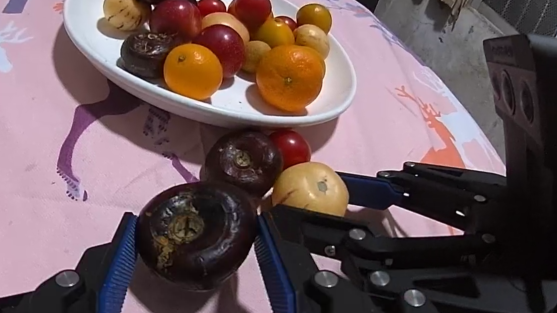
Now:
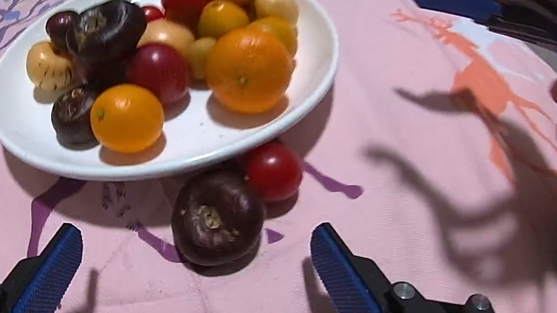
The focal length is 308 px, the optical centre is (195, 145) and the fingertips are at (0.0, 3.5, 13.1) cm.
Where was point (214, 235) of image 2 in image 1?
[242, 170]
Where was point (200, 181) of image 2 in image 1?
[239, 134]
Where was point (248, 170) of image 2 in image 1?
[276, 140]
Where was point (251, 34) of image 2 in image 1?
[304, 52]
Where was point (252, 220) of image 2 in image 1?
[274, 167]
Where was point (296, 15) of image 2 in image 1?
[325, 55]
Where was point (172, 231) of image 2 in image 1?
[201, 169]
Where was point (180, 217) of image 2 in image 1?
[217, 153]
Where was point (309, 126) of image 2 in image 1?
[314, 136]
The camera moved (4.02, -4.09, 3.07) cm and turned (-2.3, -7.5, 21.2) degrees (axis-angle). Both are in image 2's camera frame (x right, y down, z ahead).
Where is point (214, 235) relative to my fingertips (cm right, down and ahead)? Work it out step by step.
In image 1: (242, 170)
Lens distortion: small
With the camera's turn undone = (242, 170) rotated by (2.3, 7.5, -21.2) degrees = (287, 132)
Shift in y = 132 - 235 = -103 px
Pixels from centre = 132 - 145 = -13 px
Depth = (focal length · move down - pixels from centre · move ahead) / shift = (308 · (-4.09) - (-13) · 3.07) / (-103) = (-1259.72 - (-39.91)) / (-103) = -1219.81 / (-103) = 11.8 cm
Right of the camera ≈ 0.8 cm
Down from the camera ≈ 3.6 cm
Offset = (right, down, depth) - fingertips = (0.8, 3.6, 11.8) - (0.0, 3.5, 13.1) = (0.8, 0.1, -1.3) cm
Between the fingers? yes
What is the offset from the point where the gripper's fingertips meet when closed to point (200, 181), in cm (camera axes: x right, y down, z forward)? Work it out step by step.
In image 1: (239, 134)
Lens distortion: small
With the camera's turn undone = (239, 134) rotated by (2.3, 7.5, -21.2) degrees = (271, 98)
Shift in y = 98 - 181 = -83 px
Pixels from centre = 98 - 145 = -47 px
Depth = (focal length · move down - pixels from centre · move ahead) / shift = (308 · (-4.09) - (-47) · 3.07) / (-83) = (-1259.72 - (-144.29)) / (-83) = -1115.43 / (-83) = 13.4 cm
Right of the camera = (x - centre x) · depth / focal length = (200 - 195) · 13.4 / 308 = 0.2 cm
Down from the camera = (y - centre y) · depth / focal length = (181 - 145) · 13.4 / 308 = 1.6 cm
Offset = (right, down, depth) - fingertips = (0.2, 1.6, 13.4) - (0.0, 3.5, 13.1) = (0.2, -1.9, 0.3) cm
Between the fingers? maybe
